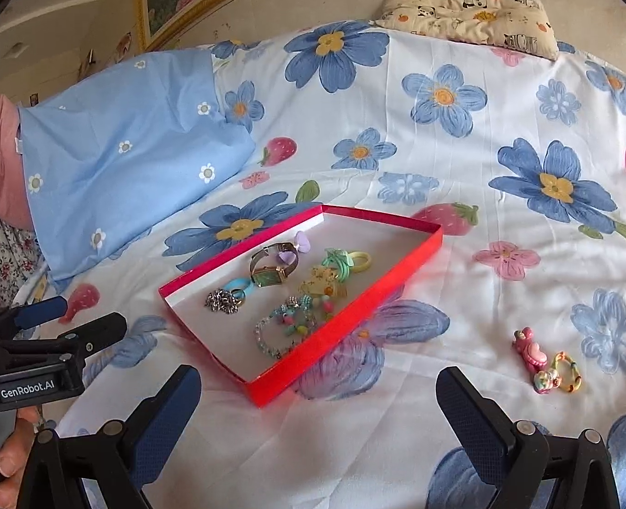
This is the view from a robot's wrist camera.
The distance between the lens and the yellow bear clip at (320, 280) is 269 mm.
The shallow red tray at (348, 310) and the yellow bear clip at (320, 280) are 61 mm apart.
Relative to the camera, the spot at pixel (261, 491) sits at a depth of 103 mm.
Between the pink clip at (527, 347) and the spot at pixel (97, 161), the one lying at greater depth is the spot at pixel (97, 161).
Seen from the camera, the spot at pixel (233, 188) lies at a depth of 663 mm.
